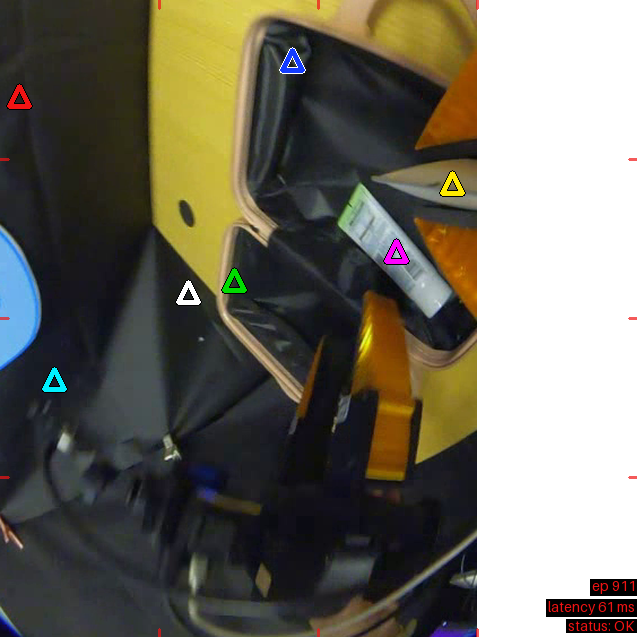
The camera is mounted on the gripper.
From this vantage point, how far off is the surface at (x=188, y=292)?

86.6 cm

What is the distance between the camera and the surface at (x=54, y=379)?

67.0 cm

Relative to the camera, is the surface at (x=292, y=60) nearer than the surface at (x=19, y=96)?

yes

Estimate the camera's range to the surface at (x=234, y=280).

52.7 cm

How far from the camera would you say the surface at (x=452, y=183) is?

8.8 cm

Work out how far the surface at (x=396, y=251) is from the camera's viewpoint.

31.6 cm

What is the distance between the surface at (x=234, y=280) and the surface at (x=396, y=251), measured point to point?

27.6 cm

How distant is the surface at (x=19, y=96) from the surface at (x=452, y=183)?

49.9 cm

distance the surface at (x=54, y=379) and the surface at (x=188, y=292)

41.8 cm

